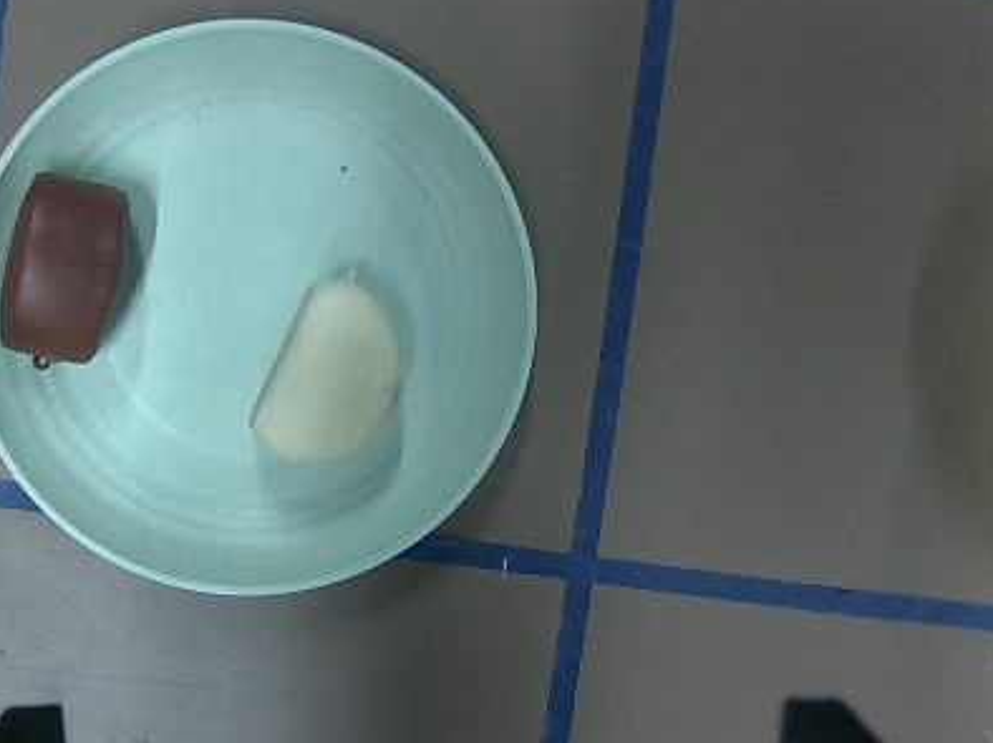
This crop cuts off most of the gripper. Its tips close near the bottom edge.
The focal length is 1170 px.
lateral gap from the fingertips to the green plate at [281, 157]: left 2.8 cm
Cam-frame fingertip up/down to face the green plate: up
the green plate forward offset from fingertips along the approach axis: 27.6 cm
